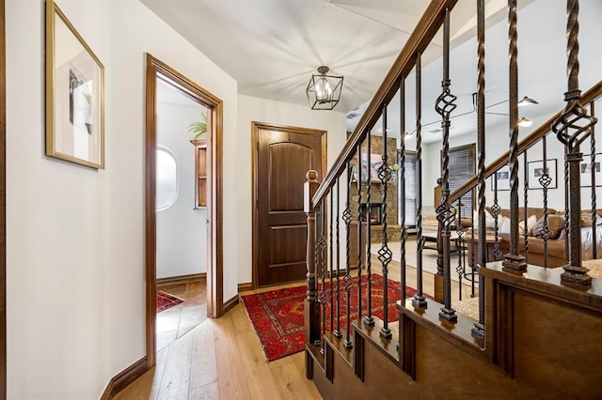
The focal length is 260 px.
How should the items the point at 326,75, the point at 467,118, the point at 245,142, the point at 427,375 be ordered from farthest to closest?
the point at 467,118 → the point at 245,142 → the point at 326,75 → the point at 427,375

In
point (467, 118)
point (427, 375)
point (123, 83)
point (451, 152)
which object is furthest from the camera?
point (451, 152)

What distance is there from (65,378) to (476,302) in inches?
70.1

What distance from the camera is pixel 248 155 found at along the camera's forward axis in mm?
3045

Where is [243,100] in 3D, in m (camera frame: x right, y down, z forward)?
(-0.67, -1.15, 3.04)

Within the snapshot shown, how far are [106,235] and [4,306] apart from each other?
690 millimetres

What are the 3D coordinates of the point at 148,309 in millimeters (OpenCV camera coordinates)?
(-979, 702, 1677)

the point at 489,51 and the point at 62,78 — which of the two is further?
the point at 489,51

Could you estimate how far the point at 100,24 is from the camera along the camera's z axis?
4.46 ft

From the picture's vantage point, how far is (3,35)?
754 mm

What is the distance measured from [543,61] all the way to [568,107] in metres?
3.49

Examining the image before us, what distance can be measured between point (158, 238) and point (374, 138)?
5525 millimetres

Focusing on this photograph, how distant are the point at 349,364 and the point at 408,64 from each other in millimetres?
1250

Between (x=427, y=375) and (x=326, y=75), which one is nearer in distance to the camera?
(x=427, y=375)

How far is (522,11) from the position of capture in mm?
2119

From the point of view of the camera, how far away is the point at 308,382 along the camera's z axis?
1.55 m

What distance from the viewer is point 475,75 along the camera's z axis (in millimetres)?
3229

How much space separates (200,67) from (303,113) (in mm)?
1480

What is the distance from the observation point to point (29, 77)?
89cm

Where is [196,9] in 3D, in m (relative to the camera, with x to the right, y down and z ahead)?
(-0.68, -1.24, 1.70)

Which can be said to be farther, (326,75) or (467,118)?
(467,118)

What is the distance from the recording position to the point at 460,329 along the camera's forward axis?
27.9 inches

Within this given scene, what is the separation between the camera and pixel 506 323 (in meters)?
0.57
